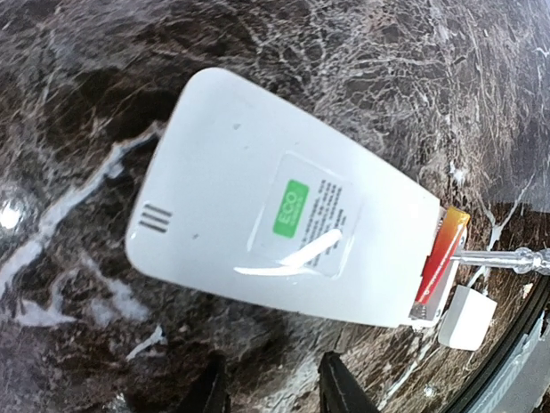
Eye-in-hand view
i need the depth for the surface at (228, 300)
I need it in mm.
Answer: About 94 millimetres.
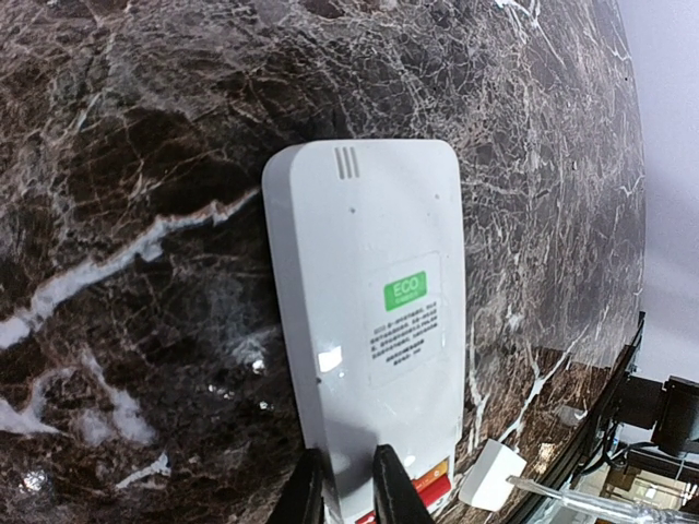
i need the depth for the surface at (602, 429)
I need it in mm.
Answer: About 326 millimetres.
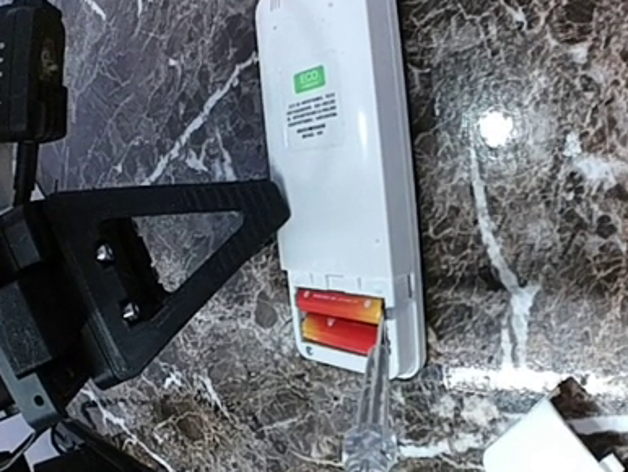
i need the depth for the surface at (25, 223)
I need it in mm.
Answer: About 154 millimetres.
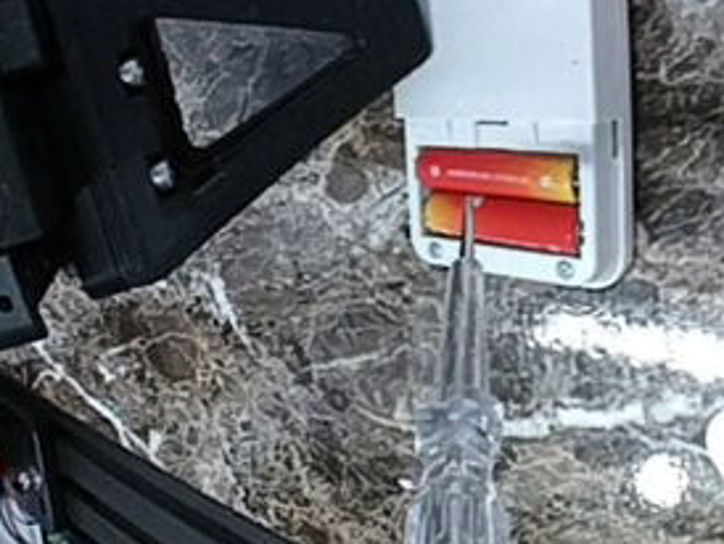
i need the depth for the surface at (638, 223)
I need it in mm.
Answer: About 183 millimetres.
